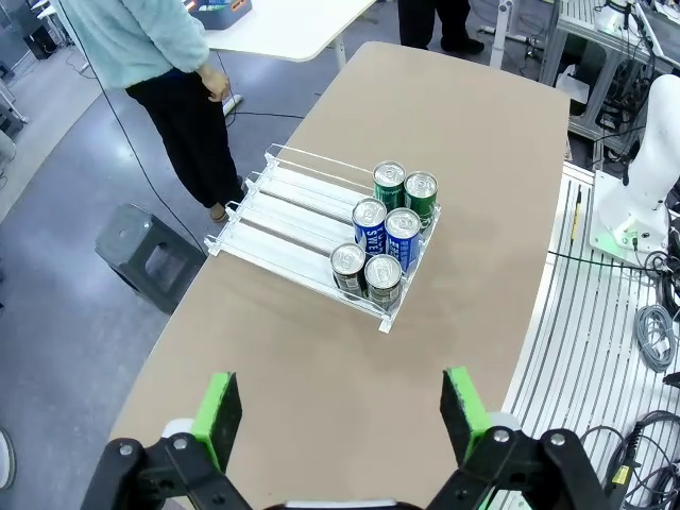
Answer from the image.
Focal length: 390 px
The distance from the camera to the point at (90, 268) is 183.8 centimetres.
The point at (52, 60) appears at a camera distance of 338.8 centimetres.
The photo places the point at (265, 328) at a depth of 64.5 centimetres.
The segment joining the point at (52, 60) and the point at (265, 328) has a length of 522.7 centimetres.
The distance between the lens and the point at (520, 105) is 81.5 centimetres.
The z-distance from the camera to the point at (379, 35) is 249.6 centimetres.
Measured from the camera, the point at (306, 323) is 64.0 centimetres away.
